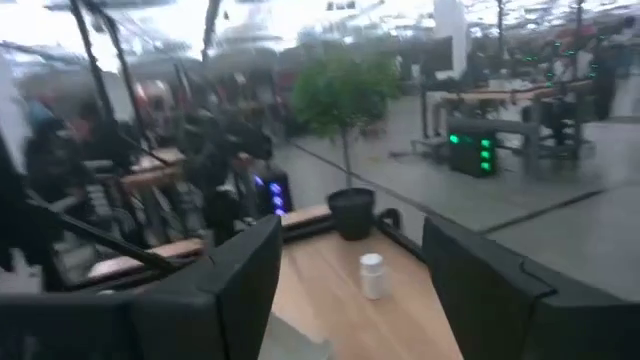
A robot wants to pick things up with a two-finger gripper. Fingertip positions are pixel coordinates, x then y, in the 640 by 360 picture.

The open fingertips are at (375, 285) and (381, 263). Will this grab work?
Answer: Yes

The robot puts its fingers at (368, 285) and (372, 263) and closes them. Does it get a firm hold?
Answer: Yes

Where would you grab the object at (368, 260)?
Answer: [[360, 280], [389, 271]]

